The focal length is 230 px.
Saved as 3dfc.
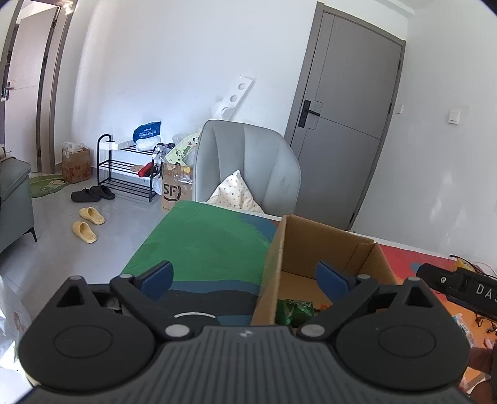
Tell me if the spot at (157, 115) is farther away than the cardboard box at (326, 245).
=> Yes.
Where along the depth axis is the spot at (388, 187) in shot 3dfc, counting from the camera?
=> From the lens, the spot at (388, 187) in shot 3dfc is about 60.8 in away.
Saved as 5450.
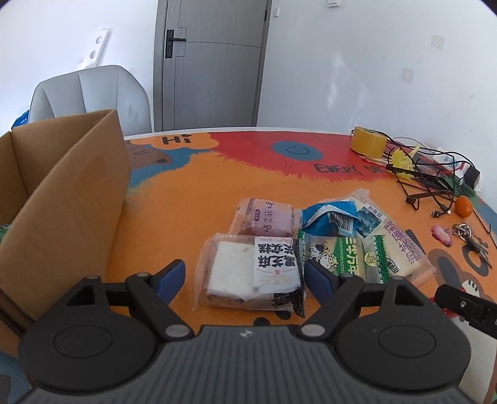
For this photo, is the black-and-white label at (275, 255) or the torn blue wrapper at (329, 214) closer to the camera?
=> In this photo, of the black-and-white label at (275, 255) and the torn blue wrapper at (329, 214), the one closer to the camera is the black-and-white label.
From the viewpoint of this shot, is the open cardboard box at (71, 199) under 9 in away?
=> Yes.
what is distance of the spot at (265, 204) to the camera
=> From the lens, the spot at (265, 204) is about 8.2 in away.
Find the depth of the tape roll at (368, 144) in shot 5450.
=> The distance from the camera to the tape roll at (368, 144) in shot 5450 is 16.5 in.
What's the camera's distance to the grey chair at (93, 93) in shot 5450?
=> The camera is separated from the grey chair at (93, 93) in shot 5450 by 24.4 in.
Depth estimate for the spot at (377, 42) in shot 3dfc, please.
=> The picture puts the spot at (377, 42) in shot 3dfc at a depth of 52.7 in.
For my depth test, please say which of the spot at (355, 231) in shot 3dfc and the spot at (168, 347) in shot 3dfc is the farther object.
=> When the spot at (355, 231) in shot 3dfc and the spot at (168, 347) in shot 3dfc are compared by camera distance, the farther is the spot at (355, 231) in shot 3dfc.
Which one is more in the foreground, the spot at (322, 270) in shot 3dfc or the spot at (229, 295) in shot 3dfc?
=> Between the spot at (322, 270) in shot 3dfc and the spot at (229, 295) in shot 3dfc, the lens is nearest to the spot at (322, 270) in shot 3dfc.
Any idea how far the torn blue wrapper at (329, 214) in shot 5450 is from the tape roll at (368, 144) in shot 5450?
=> Measured point to point, the torn blue wrapper at (329, 214) in shot 5450 and the tape roll at (368, 144) in shot 5450 are 12.4 in apart.
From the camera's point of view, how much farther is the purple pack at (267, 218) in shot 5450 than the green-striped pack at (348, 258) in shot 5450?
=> From the viewpoint, the purple pack at (267, 218) in shot 5450 is farther than the green-striped pack at (348, 258) in shot 5450 by approximately 1.4 in.
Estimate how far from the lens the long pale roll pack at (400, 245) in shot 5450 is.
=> The distance from the camera to the long pale roll pack at (400, 245) in shot 5450 is 6.4 in.
